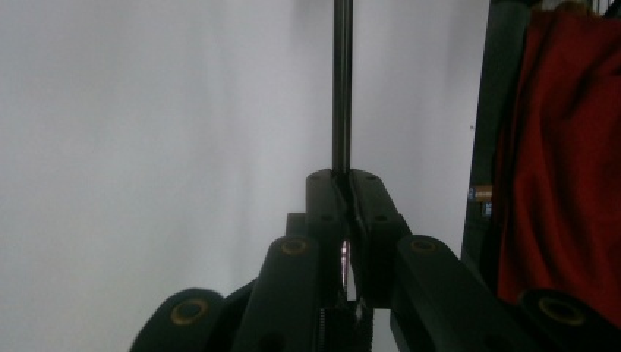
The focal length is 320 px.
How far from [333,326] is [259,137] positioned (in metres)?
0.108

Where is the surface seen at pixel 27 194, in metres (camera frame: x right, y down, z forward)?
(-0.134, 0.008, 0.149)

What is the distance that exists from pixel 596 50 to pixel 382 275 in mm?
310

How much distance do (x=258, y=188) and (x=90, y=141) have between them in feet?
0.281

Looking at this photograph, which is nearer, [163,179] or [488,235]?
[163,179]

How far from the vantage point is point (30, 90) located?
0.154m

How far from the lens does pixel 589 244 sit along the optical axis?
208 millimetres

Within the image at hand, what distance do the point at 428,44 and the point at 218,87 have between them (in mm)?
126

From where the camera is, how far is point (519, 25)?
0.287 metres

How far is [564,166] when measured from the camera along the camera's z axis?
0.725 ft

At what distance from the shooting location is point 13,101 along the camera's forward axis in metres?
0.153

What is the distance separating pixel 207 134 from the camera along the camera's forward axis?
0.165m

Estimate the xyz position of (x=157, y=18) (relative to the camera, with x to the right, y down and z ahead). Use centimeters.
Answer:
(-8.2, -8.4, 16.8)

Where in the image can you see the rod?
[341, 87]

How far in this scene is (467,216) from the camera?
0.842ft

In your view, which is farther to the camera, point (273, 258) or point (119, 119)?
point (119, 119)

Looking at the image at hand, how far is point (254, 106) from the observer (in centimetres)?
17.0
